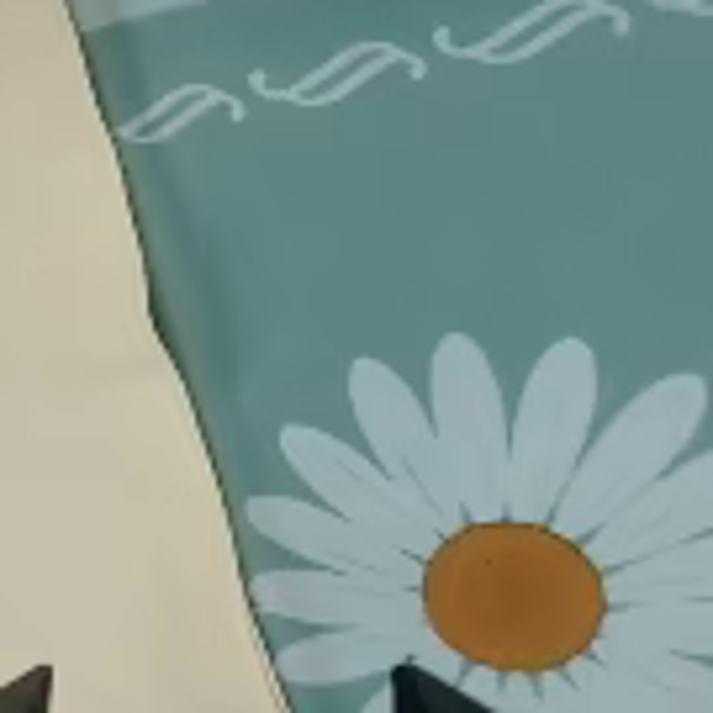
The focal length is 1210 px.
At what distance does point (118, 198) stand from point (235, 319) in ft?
0.115

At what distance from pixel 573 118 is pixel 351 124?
0.133 feet

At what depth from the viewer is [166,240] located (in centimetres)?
25.4

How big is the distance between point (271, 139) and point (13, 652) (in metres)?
0.154

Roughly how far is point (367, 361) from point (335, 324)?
10 millimetres

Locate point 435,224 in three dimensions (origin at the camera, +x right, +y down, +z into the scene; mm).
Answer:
(15, -25, 240)

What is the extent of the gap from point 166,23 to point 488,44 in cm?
6.2

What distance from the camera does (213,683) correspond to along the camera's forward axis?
294 mm

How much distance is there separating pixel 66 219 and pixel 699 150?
12.6 cm

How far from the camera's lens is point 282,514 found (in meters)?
0.272

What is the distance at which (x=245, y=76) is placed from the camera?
0.783ft

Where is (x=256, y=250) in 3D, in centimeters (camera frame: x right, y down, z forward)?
(-2.1, -2.2, 25.1)

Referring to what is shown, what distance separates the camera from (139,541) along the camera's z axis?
0.283 m

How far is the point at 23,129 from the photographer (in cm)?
25.2

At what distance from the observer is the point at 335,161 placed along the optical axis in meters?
0.240

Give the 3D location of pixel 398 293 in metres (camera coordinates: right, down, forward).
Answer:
(0.008, -0.013, 0.247)

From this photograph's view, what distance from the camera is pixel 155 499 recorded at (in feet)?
0.912

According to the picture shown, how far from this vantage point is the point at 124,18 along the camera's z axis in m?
0.240
